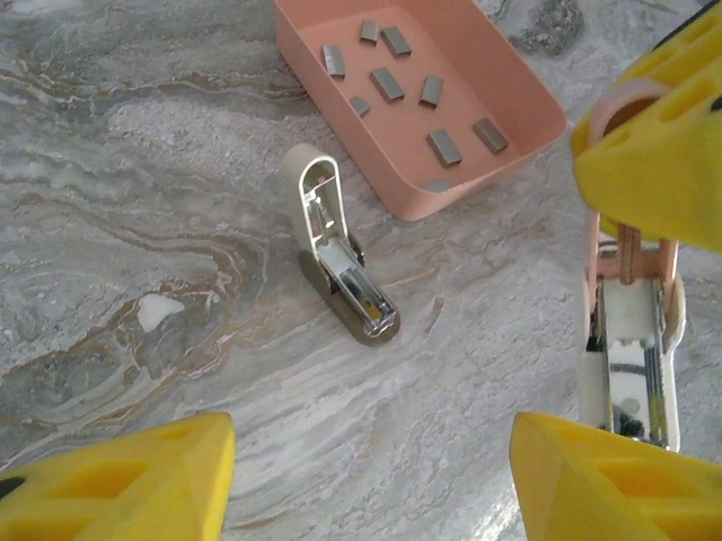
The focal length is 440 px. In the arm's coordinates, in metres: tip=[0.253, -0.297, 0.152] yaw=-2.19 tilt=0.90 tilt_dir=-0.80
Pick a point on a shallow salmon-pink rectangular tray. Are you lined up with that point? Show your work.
Shallow salmon-pink rectangular tray: pixel (459, 47)
Going straight down, the gripper lands at: (311, 459)
Gap right in the picture ≈ 0.091 m
Gap up in the picture ≈ 0.276 m
Picture right, in the arm's axes = (cos(yaw), sin(yaw)) = (cos(-2.19), sin(-2.19)) = (-0.580, -0.814)
Picture up, in the arm's axes = (-sin(yaw), cos(yaw)) = (0.814, -0.580)
Move = gap right * picture right + gap up * picture up = 0.091 * (-0.580, -0.814) + 0.276 * (0.814, -0.580) = (0.172, -0.234) m
Target = tip + move = (0.253, -0.297) + (0.172, -0.234) = (0.425, -0.531) m
Length of the move = sqrt(0.172^2 + (-0.234)^2) = 0.290 m
Lined up (within 0.02 m)? 0.290 >= 0.02, so no
